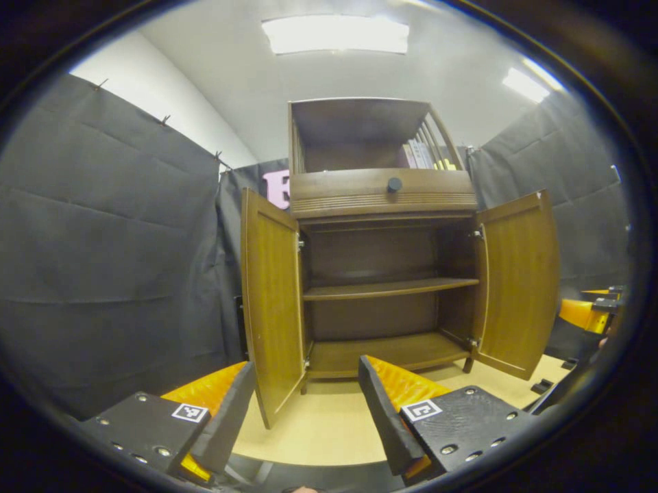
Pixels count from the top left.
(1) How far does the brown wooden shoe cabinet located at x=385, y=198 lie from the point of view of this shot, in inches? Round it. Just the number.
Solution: 23
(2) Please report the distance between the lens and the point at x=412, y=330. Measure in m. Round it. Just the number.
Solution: 0.88
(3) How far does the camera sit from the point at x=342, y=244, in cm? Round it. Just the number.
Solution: 90
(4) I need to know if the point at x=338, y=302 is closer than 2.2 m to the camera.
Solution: Yes.
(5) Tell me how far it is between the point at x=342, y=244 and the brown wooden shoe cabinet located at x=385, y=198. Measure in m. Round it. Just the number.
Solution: 0.36
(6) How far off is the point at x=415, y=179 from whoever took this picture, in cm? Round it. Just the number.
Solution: 60
